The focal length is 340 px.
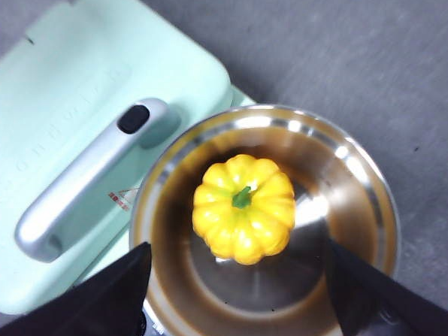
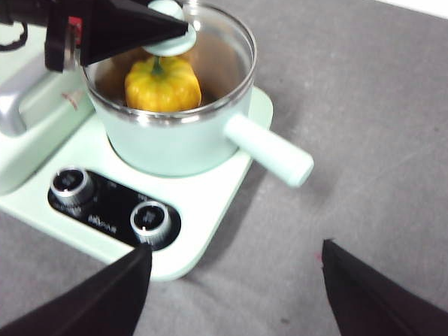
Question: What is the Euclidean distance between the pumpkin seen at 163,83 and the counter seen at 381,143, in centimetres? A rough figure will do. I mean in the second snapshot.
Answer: Roughly 29 centimetres.

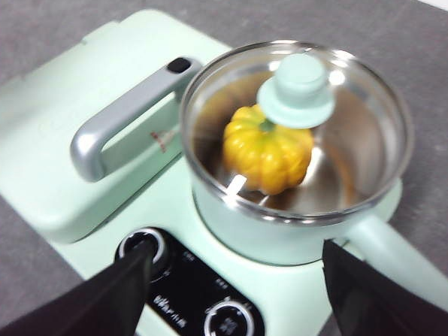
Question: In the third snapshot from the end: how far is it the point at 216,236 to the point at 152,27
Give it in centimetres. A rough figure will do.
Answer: Roughly 19 centimetres.

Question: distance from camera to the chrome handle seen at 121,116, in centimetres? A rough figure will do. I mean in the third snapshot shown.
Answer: Roughly 27 centimetres.

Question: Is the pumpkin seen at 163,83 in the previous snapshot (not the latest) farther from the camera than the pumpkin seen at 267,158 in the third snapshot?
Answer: Yes.

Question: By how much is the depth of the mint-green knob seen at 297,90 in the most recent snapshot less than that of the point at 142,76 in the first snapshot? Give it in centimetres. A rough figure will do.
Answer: 9 centimetres.

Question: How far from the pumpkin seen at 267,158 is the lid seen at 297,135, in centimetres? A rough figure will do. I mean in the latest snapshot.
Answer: Roughly 3 centimetres.

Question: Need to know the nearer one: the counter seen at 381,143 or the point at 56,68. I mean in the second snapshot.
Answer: The point at 56,68.

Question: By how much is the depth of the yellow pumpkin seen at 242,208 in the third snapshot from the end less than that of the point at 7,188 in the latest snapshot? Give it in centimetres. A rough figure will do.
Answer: 4 centimetres.

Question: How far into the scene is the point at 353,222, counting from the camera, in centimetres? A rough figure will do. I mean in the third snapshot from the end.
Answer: Roughly 22 centimetres.

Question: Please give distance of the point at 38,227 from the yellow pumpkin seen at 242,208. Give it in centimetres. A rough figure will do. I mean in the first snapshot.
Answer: Roughly 13 centimetres.

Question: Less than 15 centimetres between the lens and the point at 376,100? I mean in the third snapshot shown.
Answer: No.

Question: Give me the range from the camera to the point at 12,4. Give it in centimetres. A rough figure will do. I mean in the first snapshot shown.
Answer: Roughly 42 centimetres.

